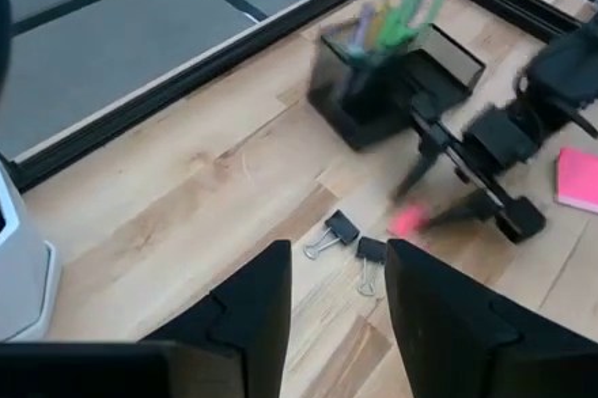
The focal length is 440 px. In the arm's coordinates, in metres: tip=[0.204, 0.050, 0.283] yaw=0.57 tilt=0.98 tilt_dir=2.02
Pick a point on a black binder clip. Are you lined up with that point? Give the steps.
Black binder clip: pixel (343, 232)
Going straight down, the gripper lands: below the picture
Error right in the picture ≈ 0.081 m
Error up in the picture ≈ 0.175 m
Picture right, in the arm's axes = (cos(yaw), sin(yaw)) = (cos(0.57), sin(0.57)) = (0.842, 0.540)
Picture up, in the arm's axes = (-sin(yaw), cos(yaw)) = (-0.540, 0.842)
Move = error right · picture right + error up · picture up = 0.081 · (0.842, 0.540) + 0.175 · (-0.540, 0.842) = (-0.026, 0.191) m
New position = tip + move = (0.204, 0.050) + (-0.026, 0.191) = (0.178, 0.241) m
Length of the move = √((-0.026)² + 0.191²) = 0.193 m
Lined up (within 0.02 m)? 0.193 ≥ 0.02, so no
